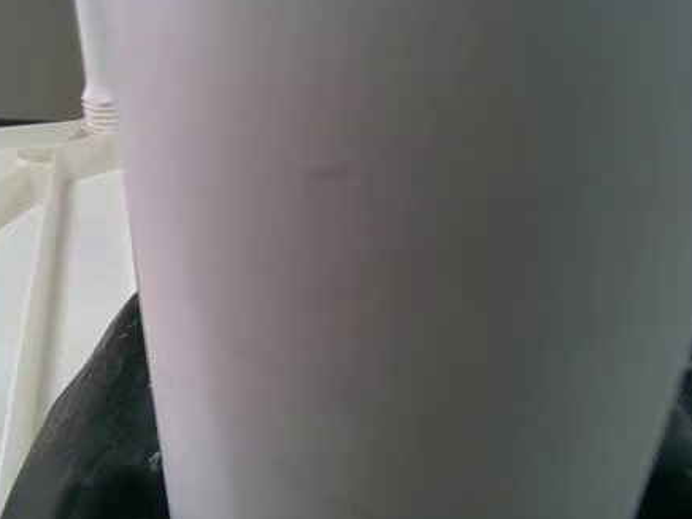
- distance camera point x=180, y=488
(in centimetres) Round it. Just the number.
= 6
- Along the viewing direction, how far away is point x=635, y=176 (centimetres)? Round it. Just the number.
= 5
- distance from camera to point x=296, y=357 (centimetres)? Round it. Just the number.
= 5
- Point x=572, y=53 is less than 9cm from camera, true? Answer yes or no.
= yes
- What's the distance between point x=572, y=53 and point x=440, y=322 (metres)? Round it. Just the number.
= 0.02
